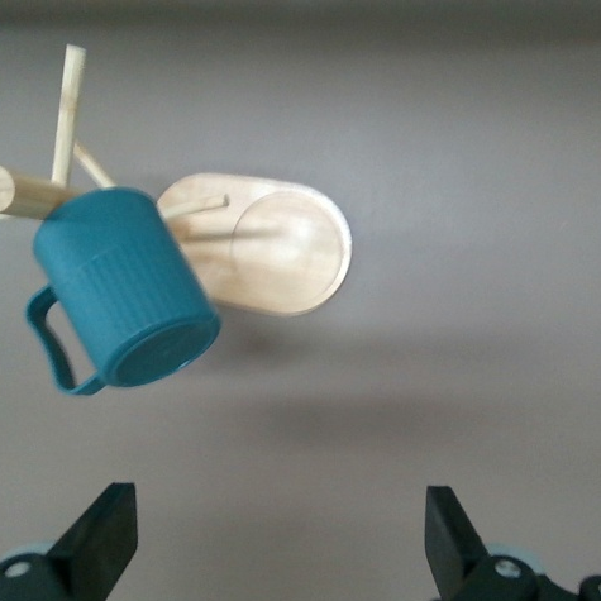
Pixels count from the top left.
My fingers need to get to the cup. Left or right, up or down, forward or back, by how much each? Round it. Answer: Left 3 inches, up 2 inches, forward 4 inches
